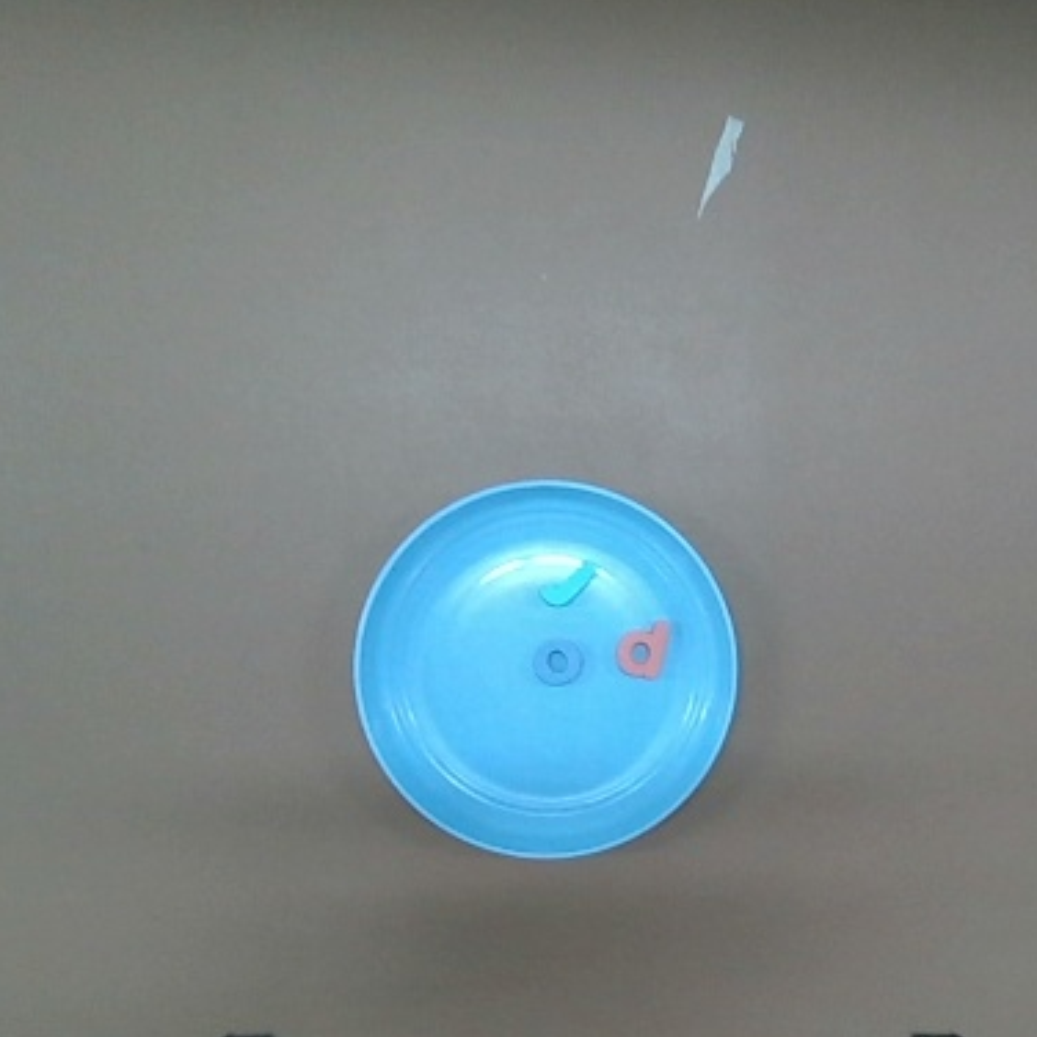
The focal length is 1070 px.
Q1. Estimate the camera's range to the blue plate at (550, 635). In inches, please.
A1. 22.4 in

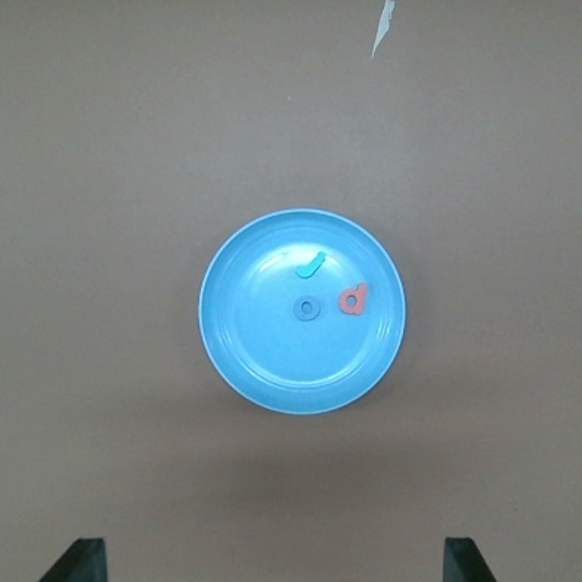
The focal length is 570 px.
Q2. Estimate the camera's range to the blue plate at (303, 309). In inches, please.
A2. 22.2 in

